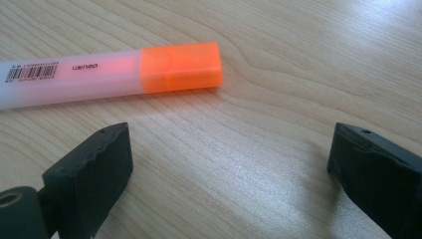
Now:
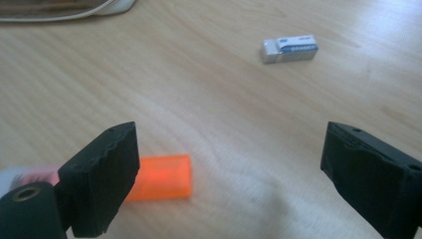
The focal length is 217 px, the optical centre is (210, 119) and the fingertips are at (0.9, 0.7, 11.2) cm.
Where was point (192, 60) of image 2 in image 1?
out of view
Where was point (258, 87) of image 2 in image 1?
out of view
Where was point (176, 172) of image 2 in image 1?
[205, 57]
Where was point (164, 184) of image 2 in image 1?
[192, 68]
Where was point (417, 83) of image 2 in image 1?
out of view
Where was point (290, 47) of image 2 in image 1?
out of view
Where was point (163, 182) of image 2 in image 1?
[191, 66]
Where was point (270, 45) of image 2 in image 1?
out of view
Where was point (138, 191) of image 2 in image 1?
[162, 78]
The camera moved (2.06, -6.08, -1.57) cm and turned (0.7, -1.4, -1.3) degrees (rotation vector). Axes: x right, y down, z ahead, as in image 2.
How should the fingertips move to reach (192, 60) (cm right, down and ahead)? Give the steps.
In image 1: out of view, so can't triangulate
Estimated depth ≈ 18.6 cm
Right of the camera = (x - centre x) × depth / focal length = (192 - 210) × 18.6 / 217 = -1.5 cm
Down from the camera = (y - centre y) × depth / focal length = (60 - 119) × 18.6 / 217 = -5.1 cm
From the fingertips = (right, down, depth) - fingertips = (-1.5, -5.1, 18.6) - (0.9, 0.7, 11.2) = (-2.4, -5.8, 7.4) cm
Between the fingers? no
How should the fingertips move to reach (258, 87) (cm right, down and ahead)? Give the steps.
In image 1: out of view, so can't triangulate
Estimated depth ≈ 17.1 cm
Right of the camera = (x - centre x) × depth / focal length = (258 - 210) × 17.1 / 217 = 3.8 cm
Down from the camera = (y - centre y) × depth / focal length = (87 - 119) × 17.1 / 217 = -2.5 cm
From the fingertips = (right, down, depth) - fingertips = (3.8, -2.5, 17.1) - (0.9, 0.7, 11.2) = (2.9, -3.2, 5.9) cm
Between the fingers? no
